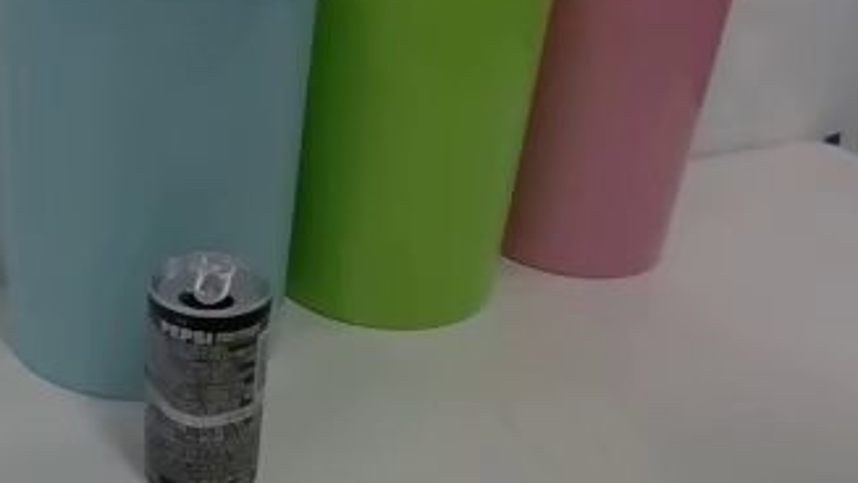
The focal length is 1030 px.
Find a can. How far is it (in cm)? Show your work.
Location: (208, 329)
Edge pixels: (144, 375), (262, 380)
Apparent size = √((262 − 144)² + (380 − 375)²) = 118 px
Physical size ≈ 5.1 cm
Distance from the camera = focal length × physical size ÷ apparent size = 1030 × 5.1 ÷ 118 = 44.5 cm
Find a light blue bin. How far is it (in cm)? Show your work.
Location: (135, 90)
Edge pixels: (1, 150), (297, 150)
Apparent size = 297 − 1 = 296 px
Physical size ≈ 14.4 cm
Distance from the camera = focal length × physical size ÷ apparent size = 1030 × 14.4 ÷ 296 = 50.1 cm
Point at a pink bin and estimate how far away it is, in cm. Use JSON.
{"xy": [633, 43], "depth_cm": 65.7}
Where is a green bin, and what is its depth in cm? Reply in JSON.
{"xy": [423, 66], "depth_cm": 56.0}
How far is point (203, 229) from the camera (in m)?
0.503
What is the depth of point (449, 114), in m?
0.578
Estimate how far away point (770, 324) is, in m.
0.700
